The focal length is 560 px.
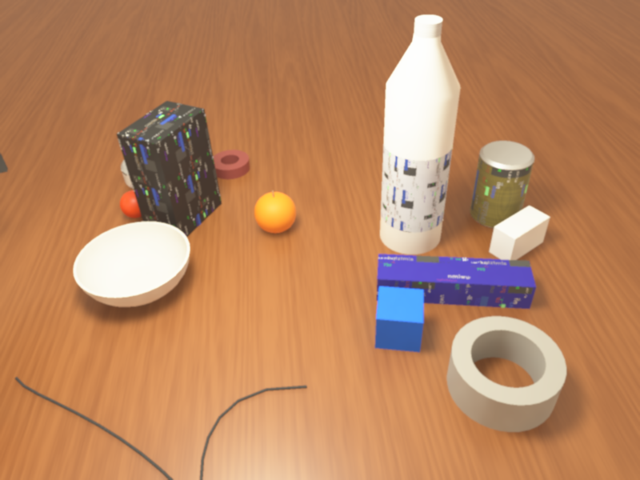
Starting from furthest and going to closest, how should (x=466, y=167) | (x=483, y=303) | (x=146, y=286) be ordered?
(x=466, y=167), (x=146, y=286), (x=483, y=303)

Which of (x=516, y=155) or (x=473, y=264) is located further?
(x=516, y=155)

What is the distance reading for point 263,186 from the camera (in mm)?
931

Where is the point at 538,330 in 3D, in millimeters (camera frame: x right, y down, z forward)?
(240, 99, 612)

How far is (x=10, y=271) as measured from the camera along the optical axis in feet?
2.592

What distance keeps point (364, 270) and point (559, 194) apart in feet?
1.178

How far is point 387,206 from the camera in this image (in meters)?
0.759

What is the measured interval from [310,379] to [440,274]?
210 mm

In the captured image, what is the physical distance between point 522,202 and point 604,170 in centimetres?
23.6

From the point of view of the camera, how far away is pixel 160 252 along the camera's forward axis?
0.788 m

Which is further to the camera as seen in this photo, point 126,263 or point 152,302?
point 126,263

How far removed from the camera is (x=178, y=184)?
0.781 metres

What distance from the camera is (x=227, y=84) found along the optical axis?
124.8 centimetres

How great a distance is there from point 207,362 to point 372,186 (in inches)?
16.29

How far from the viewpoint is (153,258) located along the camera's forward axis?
788mm

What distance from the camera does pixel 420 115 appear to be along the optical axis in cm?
65.0

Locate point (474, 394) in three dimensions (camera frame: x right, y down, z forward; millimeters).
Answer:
(156, 155, 560)

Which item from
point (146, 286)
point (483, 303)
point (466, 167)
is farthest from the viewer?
point (466, 167)

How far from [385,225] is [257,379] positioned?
286 millimetres

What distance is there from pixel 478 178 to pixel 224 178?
419 mm

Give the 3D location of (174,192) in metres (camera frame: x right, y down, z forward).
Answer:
(-0.203, -0.067, 0.779)

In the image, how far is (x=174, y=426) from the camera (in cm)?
59.1
